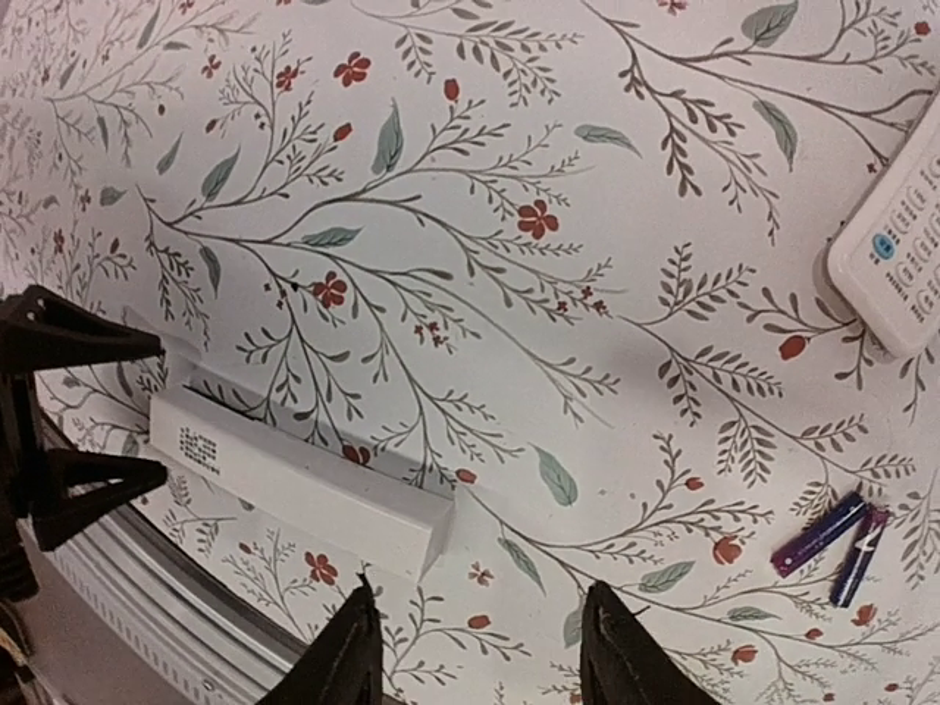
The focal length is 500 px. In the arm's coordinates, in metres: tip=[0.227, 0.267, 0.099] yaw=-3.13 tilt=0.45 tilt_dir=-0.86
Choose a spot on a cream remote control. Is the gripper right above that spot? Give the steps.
Cream remote control: pixel (886, 253)
Spot straight below the gripper: (551, 465)
Gap right in the image ≈ 0.115 m
Gap up in the image ≈ 0.077 m
Image right, in the arm's axes = (cos(yaw), sin(yaw)) = (cos(-3.13), sin(-3.13)) = (-1.000, -0.012)
Image up, in the arm's axes = (-sin(yaw), cos(yaw)) = (0.012, -1.000)
Move = gap right × image right + gap up × image up = 0.115 × (-1.000, -0.012) + 0.077 × (0.012, -1.000) = (-0.114, -0.078) m
Target = tip + move = (0.227, 0.267) + (-0.114, -0.078) = (0.113, 0.189) m
Distance to move = √((-0.114)² + (-0.078)²) = 0.138 m
Lined up (within 0.02 m)? 0.138 ≥ 0.02, so no
